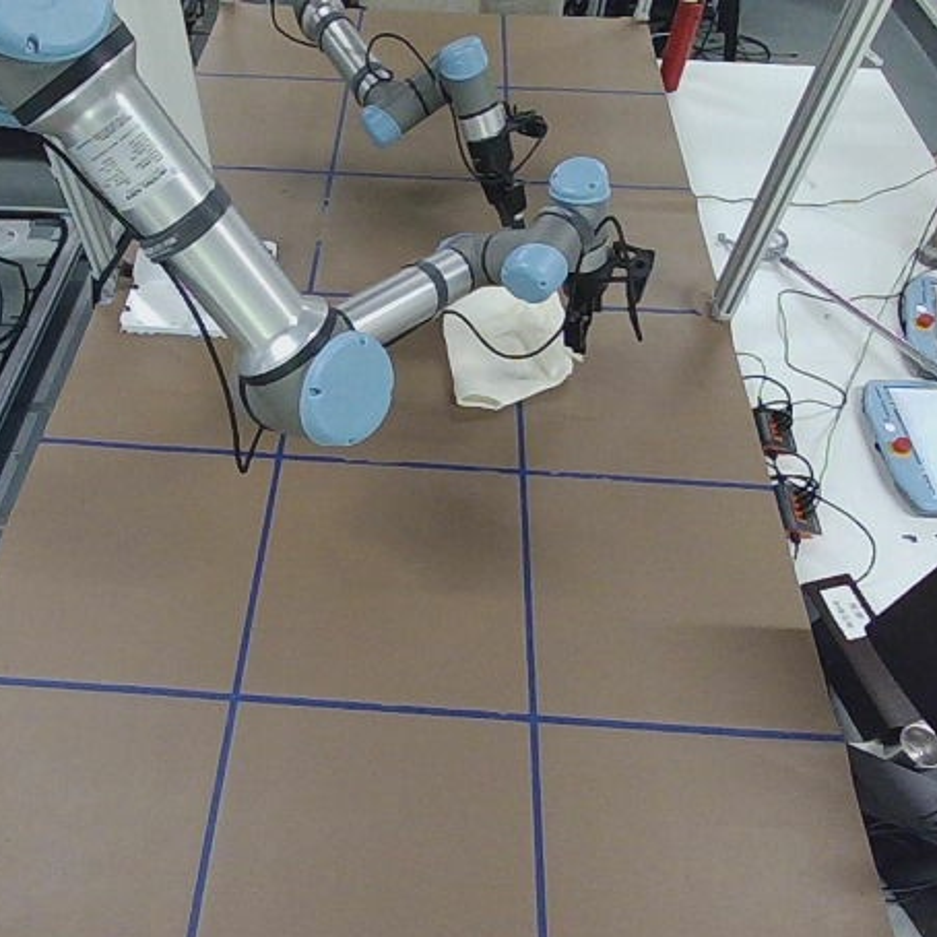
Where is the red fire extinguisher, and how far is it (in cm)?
(675, 60), 206.2 cm
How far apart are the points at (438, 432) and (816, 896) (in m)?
0.81
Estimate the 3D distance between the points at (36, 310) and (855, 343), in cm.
229.4
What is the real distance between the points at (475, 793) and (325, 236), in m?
1.12
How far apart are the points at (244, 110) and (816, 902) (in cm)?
189.4
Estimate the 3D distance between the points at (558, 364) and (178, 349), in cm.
67.4
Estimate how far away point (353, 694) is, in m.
1.02
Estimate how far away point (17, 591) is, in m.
1.11
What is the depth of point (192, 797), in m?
0.95
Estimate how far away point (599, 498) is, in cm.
121.2
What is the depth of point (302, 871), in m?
0.90
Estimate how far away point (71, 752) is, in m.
0.98
